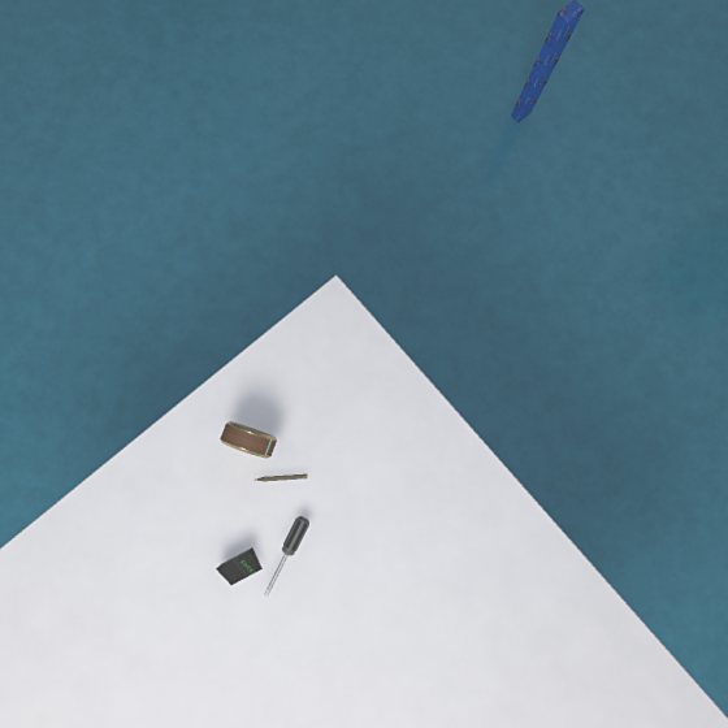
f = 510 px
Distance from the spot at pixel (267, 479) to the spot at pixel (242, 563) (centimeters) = 13.4
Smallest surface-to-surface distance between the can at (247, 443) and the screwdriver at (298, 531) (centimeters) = 10.8
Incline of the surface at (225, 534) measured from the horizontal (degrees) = 0
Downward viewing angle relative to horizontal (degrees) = 81
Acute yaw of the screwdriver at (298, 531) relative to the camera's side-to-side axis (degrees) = 64
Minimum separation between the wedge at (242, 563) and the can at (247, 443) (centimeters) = 14.6
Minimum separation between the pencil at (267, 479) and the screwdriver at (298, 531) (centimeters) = 5.8
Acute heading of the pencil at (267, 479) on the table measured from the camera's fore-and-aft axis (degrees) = 83
